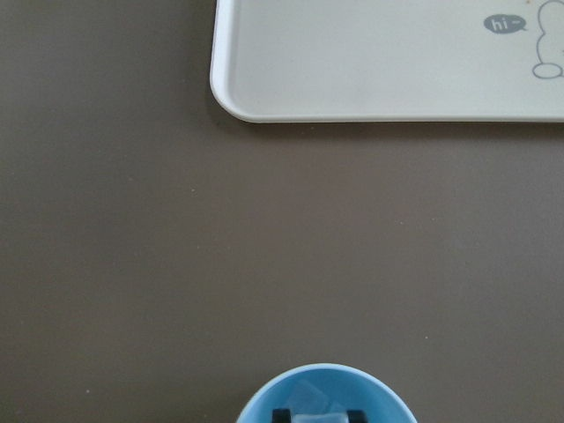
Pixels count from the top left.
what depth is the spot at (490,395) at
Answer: 22.6 cm, roughly.
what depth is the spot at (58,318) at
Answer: 25.7 cm, roughly.
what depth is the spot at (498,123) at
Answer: 26.6 cm, roughly.
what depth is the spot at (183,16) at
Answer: 30.8 cm, roughly.
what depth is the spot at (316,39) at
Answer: 29.1 cm, roughly.
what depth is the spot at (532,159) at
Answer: 25.8 cm, roughly.
